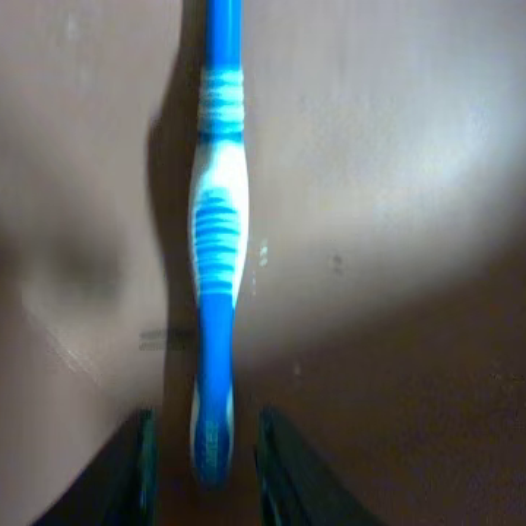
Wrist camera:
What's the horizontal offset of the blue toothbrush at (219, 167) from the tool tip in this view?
0.1 inches right

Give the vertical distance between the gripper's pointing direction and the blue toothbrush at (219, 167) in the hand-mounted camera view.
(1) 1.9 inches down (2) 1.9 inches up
2

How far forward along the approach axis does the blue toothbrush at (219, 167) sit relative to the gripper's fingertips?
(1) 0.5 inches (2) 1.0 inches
2

